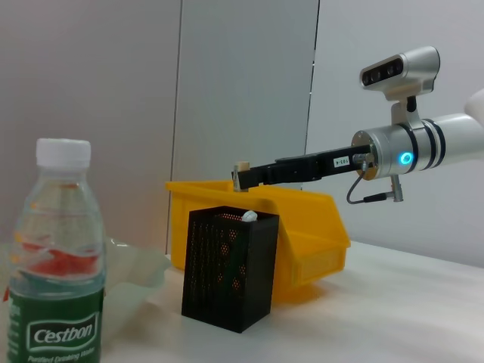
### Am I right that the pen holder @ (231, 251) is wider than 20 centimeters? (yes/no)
No.

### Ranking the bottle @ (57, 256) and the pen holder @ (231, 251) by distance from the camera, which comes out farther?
The pen holder is further away.

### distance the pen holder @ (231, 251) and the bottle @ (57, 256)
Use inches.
About 7.8 inches apart.

